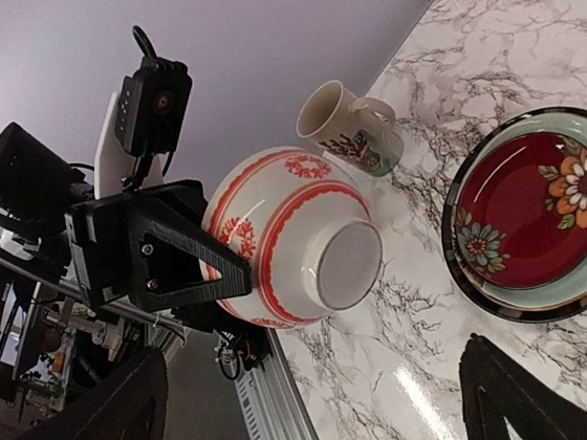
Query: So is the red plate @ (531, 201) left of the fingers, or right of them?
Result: right
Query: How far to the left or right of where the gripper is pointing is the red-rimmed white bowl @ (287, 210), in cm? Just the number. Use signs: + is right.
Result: -1.0
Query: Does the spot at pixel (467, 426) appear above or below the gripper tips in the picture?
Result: below
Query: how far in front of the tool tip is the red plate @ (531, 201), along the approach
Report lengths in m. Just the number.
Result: 0.201
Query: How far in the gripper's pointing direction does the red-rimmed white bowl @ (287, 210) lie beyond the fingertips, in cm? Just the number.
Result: 9.0
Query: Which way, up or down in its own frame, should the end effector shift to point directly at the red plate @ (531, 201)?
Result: down
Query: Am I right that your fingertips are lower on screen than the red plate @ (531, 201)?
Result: yes
